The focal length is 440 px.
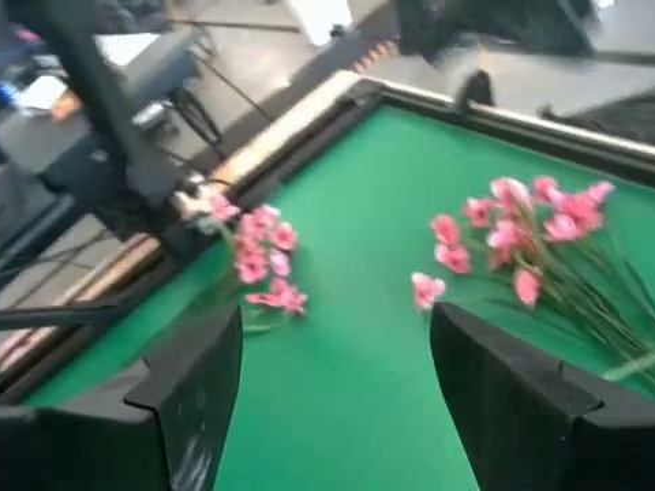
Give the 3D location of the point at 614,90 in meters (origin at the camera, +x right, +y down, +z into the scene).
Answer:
(1.103, -0.596, 1.757)

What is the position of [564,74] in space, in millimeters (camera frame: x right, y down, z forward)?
(1009, -733, 1941)

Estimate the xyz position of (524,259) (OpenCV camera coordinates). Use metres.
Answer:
(0.168, 0.012, 0.386)

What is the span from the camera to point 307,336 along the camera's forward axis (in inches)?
17.96

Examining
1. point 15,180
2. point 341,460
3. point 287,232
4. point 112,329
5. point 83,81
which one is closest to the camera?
point 341,460

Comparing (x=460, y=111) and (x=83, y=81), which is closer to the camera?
(x=83, y=81)

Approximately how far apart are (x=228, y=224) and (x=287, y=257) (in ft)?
0.324

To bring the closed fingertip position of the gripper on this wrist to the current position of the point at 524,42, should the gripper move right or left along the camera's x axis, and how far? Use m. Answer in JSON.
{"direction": "right", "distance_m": 0.109}

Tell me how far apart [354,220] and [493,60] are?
2.063 metres

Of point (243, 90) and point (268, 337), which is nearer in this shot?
point (268, 337)

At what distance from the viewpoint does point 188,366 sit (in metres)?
0.069

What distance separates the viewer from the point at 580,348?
1.117ft

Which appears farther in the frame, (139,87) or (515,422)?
(139,87)

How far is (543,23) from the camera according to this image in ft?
0.815

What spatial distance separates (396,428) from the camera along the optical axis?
1.172 feet

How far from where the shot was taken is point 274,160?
2.278ft

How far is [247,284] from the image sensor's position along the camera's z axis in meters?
0.527

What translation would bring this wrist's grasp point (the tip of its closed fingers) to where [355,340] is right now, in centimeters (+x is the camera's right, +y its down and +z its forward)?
(2.3, 7.3, 31.9)

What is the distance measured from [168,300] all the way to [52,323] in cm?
15.1

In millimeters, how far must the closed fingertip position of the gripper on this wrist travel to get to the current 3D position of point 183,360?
47

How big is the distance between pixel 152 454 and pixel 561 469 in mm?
56

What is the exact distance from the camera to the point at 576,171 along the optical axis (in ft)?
1.470

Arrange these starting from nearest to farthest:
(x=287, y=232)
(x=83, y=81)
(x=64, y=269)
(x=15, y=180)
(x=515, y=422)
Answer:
(x=515, y=422) → (x=83, y=81) → (x=287, y=232) → (x=64, y=269) → (x=15, y=180)

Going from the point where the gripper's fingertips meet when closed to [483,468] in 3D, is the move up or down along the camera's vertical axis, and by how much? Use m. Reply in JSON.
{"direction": "down", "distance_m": 0.022}

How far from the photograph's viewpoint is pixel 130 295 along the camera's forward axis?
0.597 metres

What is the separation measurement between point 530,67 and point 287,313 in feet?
6.768

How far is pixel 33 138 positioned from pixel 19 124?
214 millimetres
